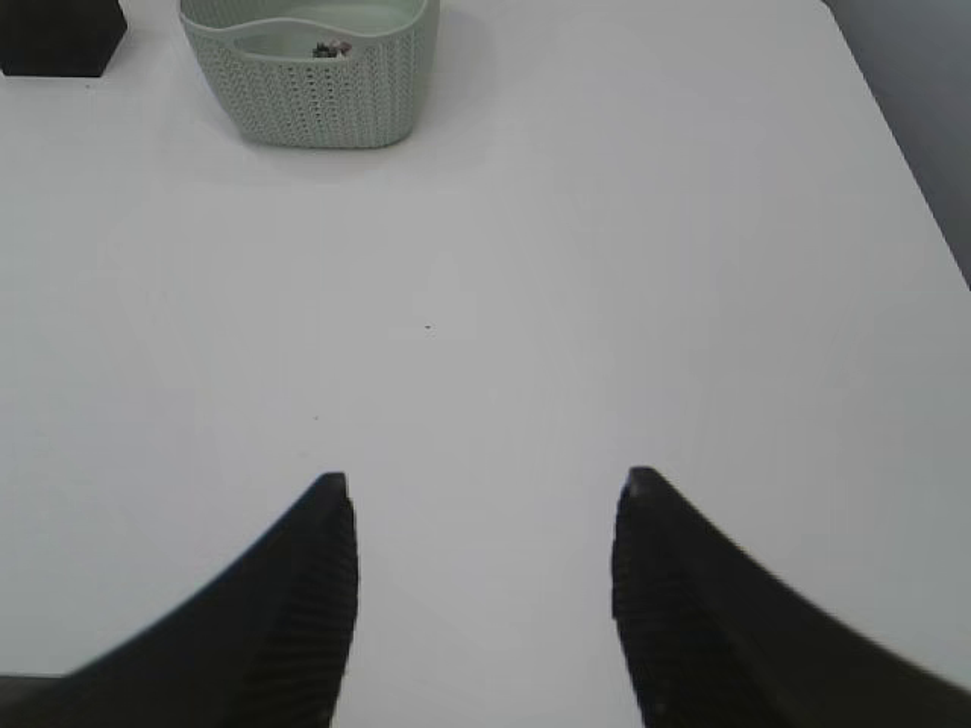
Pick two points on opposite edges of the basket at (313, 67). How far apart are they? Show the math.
True size ≈ 13.7 cm
Opposite edges: (204, 75), (428, 75)
Size in the image = 428 − 204 = 224 px
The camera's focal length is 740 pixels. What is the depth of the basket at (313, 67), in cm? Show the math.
Distance = focal length × true size / size in the image = 740 × 13.7 / 224 = 45.3 cm
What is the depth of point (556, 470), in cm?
36.7
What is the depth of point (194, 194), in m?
0.47
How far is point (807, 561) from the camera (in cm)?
34.2
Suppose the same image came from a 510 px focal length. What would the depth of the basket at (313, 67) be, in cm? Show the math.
Distance = focal length × true size / size in the image = 510 × 13.7 / 224 = 31.2 cm
